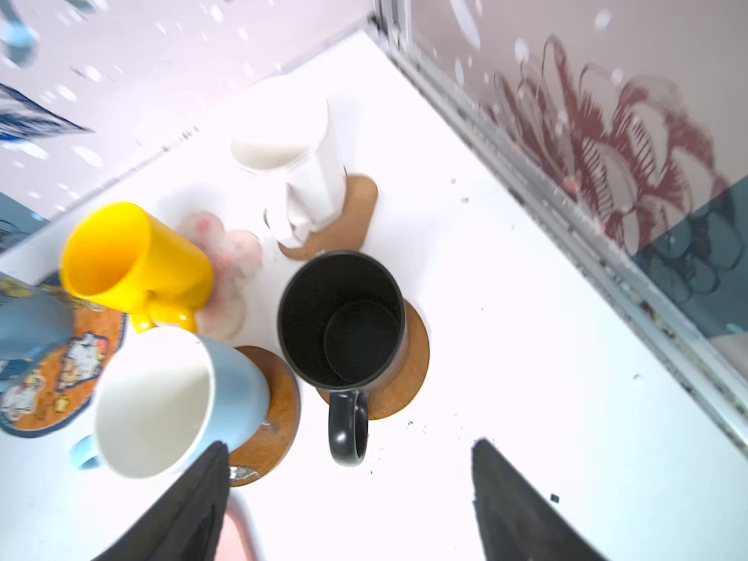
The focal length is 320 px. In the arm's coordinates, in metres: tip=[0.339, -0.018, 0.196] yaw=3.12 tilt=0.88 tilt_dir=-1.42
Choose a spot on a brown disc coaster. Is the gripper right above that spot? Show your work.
Brown disc coaster: pixel (390, 400)
Where the gripper would land: (393, 435)
Gap right in the image ≈ -0.001 m
Gap up in the image ≈ 0.025 m
Image right, in the arm's axes = (cos(yaw), sin(yaw)) = (cos(3.12), sin(3.12)) = (-1.000, 0.022)
Image up, in the arm's axes = (-sin(yaw), cos(yaw)) = (-0.022, -1.000)
Move = gap right · image right + gap up · image up = -0.001 · (-1.000, 0.022) + 0.025 · (-0.022, -1.000) = (0.000, -0.025) m
New position = tip + move = (0.339, -0.018) + (0.000, -0.025) = (0.339, -0.043) m
Distance to move = √(0.000² + (-0.025)²) = 0.025 m
Lined up (within 0.02 m)? 0.025 ≥ 0.02, so no
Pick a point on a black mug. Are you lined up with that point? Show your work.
Black mug: pixel (340, 318)
Where the gripper would land: (393, 435)
Gap right in the image ≈ -0.044 m
Gap up in the image ≈ 0.090 m
Image right, in the arm's axes = (cos(yaw), sin(yaw)) = (cos(3.12), sin(3.12)) = (-1.000, 0.022)
Image up, in the arm's axes = (-sin(yaw), cos(yaw)) = (-0.022, -1.000)
Move = gap right · image right + gap up · image up = -0.044 · (-1.000, 0.022) + 0.090 · (-0.022, -1.000) = (0.042, -0.091) m
New position = tip + move = (0.339, -0.018) + (0.042, -0.091) = (0.381, -0.109) m
Distance to move = √(0.042² + (-0.091)²) = 0.100 m
Lined up (within 0.02 m)? 0.100 ≥ 0.02, so no
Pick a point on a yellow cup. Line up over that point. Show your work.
Yellow cup: pixel (156, 295)
Where the gripper would land: (393, 435)
Gap right in the image ≈ -0.189 m
Gap up in the image ≈ 0.098 m
Image right, in the arm's axes = (cos(yaw), sin(yaw)) = (cos(3.12), sin(3.12)) = (-1.000, 0.022)
Image up, in the arm's axes = (-sin(yaw), cos(yaw)) = (-0.022, -1.000)
Move = gap right · image right + gap up · image up = -0.189 · (-1.000, 0.022) + 0.098 · (-0.022, -1.000) = (0.187, -0.102) m
New position = tip + move = (0.339, -0.018) + (0.187, -0.102) = (0.526, -0.120) m
Distance to move = √(0.187² + (-0.102)²) = 0.213 m
Lined up before moving (within 0.02 m)? 0.213 ≥ 0.02, so no
